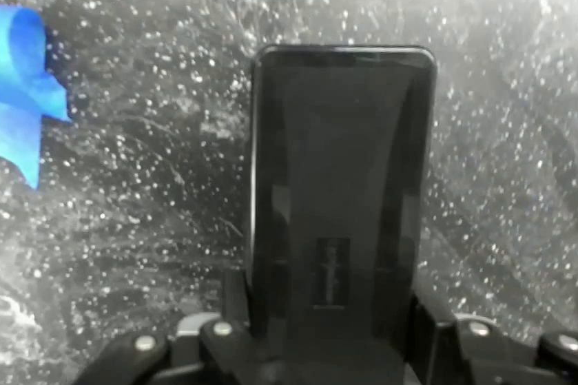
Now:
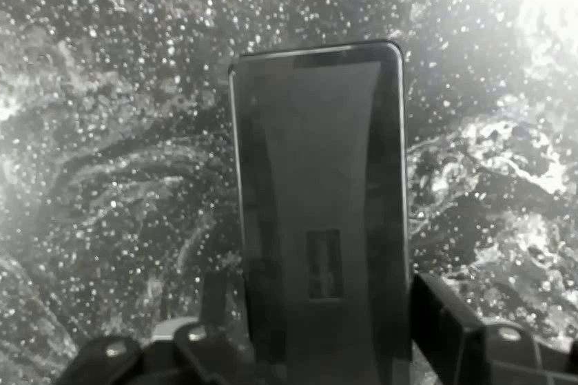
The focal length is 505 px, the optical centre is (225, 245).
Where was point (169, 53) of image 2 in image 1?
out of view
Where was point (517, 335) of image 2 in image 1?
on the gripper
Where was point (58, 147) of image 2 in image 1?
out of view
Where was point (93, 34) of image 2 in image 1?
out of view
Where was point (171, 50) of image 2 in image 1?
out of view
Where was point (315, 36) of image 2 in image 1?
out of view
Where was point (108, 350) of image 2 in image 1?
on the gripper
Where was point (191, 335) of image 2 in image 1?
on the gripper
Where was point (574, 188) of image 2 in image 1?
out of view
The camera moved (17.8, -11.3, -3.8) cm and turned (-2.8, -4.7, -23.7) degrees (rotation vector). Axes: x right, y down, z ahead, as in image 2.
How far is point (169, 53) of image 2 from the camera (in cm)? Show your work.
Match in image 1: out of view, so can't triangulate
Depth ≈ 16.9 cm
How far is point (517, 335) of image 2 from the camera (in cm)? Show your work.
Match in image 1: it moves with the camera, so can't triangulate
Depth ≈ 12.2 cm
